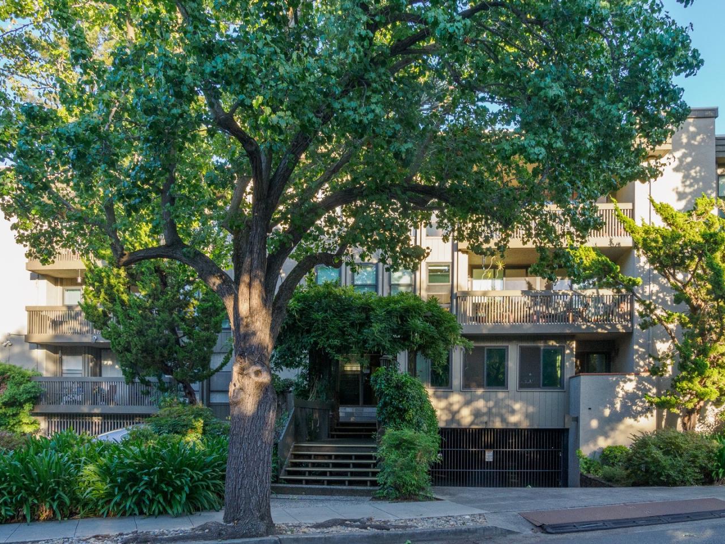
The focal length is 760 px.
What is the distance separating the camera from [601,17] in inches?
423

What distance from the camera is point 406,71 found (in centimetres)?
1358

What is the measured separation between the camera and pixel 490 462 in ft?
78.0

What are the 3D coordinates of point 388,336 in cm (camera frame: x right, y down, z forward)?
(61, 149, 1751)

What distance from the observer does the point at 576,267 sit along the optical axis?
13970 mm

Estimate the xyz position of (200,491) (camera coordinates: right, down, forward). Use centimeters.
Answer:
(-275, 371, 1285)

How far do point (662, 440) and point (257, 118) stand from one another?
11420 millimetres

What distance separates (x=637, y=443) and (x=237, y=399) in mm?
9842

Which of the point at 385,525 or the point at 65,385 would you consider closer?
the point at 385,525

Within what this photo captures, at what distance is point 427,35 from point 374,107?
1.92 meters

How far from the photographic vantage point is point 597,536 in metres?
11.0

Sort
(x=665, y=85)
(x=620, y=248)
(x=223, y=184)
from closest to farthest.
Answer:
(x=665, y=85) → (x=223, y=184) → (x=620, y=248)

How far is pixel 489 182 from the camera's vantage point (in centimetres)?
1365

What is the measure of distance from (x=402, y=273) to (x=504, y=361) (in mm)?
4331

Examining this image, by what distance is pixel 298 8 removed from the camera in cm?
1276

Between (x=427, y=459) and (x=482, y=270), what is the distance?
41.3 ft

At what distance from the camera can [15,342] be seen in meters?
28.7

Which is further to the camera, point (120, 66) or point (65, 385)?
point (65, 385)

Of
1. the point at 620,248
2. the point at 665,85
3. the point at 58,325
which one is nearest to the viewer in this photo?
the point at 665,85

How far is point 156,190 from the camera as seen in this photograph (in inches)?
462

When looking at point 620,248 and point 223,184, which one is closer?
point 223,184

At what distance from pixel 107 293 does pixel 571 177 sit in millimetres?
16519

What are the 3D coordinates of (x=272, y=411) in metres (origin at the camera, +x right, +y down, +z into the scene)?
(-1.36, 2.09, 11.41)
